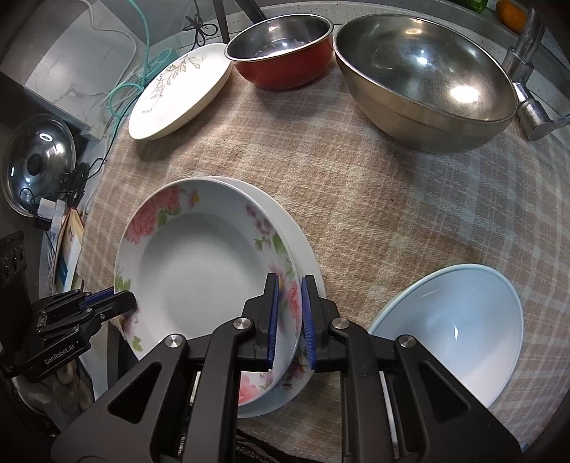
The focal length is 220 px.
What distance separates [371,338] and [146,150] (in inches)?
12.71

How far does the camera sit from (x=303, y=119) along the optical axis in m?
0.183

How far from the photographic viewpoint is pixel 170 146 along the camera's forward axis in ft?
0.751

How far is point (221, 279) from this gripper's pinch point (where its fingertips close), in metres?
0.060

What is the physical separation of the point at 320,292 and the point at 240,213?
0.073m

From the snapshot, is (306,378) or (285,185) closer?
(306,378)

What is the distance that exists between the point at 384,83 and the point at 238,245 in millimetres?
161

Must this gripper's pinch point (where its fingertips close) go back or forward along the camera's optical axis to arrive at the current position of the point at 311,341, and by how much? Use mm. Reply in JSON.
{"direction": "back", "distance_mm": 55}

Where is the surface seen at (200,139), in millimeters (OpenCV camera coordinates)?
(-93, -93, 213)

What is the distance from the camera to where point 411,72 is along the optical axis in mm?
127

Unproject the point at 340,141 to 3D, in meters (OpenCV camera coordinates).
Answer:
(0.045, -0.069, 0.169)

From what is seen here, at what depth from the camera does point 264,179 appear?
182mm

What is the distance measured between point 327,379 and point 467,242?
151mm

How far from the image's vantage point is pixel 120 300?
14.5cm

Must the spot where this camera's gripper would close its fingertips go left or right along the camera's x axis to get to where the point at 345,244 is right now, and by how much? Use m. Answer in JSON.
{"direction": "right", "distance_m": 0.041}

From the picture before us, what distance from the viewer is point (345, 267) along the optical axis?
150mm

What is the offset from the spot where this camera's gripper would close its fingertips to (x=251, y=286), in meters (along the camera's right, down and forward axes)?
(-0.026, 0.007, 0.021)

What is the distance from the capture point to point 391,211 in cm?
14.7

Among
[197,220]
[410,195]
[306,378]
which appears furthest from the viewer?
[197,220]

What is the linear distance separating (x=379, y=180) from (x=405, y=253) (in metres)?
0.058

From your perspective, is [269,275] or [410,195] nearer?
[269,275]

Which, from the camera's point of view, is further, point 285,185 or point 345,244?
point 285,185

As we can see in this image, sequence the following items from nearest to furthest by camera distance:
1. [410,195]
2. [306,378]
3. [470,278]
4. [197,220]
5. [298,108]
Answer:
[470,278] < [306,378] < [410,195] < [197,220] < [298,108]

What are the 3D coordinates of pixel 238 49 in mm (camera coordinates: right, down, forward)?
(-51, -190, 177)

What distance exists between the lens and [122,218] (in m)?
0.239

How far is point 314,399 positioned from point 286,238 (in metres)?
0.136

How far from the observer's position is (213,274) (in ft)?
0.536
